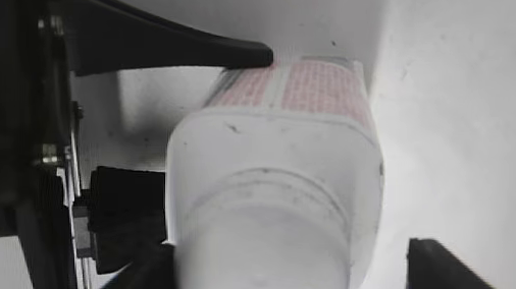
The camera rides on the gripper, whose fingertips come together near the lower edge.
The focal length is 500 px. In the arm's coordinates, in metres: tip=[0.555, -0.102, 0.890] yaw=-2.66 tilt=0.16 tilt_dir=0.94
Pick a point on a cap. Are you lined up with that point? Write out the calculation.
Cap: at (260, 274)
Where the gripper would land: (293, 278)
Offset right in the image ≈ -0.006 m
Offset up in the image ≈ 0.011 m
Image right, in the arm's axes = (cos(yaw), sin(yaw)) = (cos(-2.66), sin(-2.66)) = (-0.886, -0.463)
Image up, in the arm's axes = (-sin(yaw), cos(yaw)) = (0.463, -0.886)
Move = offset right × image right + offset up × image up = -0.006 × (-0.886, -0.463) + 0.011 × (0.463, -0.886) = (0.010, -0.007) m
Goal = tip + move = (0.555, -0.102) + (0.010, -0.007) = (0.565, -0.109) m
Length of the move = √(0.010² + (-0.007)²) = 0.012 m
Lined up (within 0.02 m)? 0.012 < 0.02, so yes
